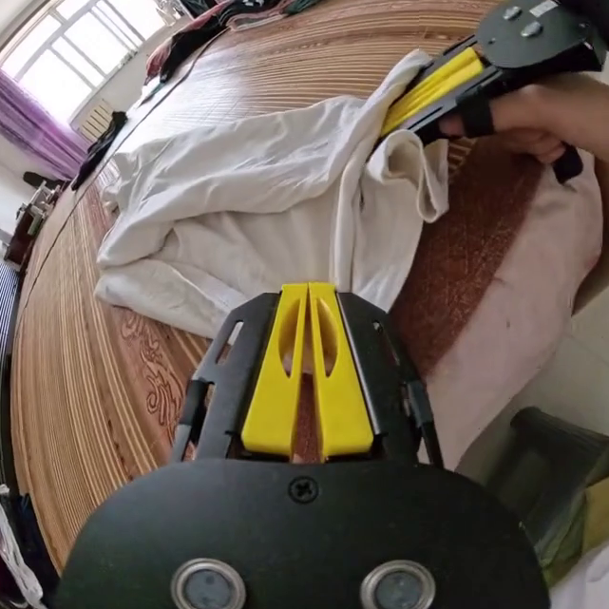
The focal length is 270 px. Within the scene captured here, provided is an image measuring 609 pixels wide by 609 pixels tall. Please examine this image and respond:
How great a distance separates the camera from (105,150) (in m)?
1.002

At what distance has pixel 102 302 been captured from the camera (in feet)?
1.386

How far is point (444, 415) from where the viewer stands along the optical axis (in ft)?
0.534

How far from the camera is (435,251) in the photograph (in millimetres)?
194

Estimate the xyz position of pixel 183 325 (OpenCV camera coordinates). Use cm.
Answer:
(-13.2, 2.4, 27.8)

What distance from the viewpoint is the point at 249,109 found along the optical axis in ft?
1.321

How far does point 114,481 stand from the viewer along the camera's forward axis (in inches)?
11.05

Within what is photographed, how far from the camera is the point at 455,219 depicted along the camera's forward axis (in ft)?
0.627

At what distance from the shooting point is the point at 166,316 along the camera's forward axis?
0.953 ft

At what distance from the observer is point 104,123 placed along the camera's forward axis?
2.725 metres
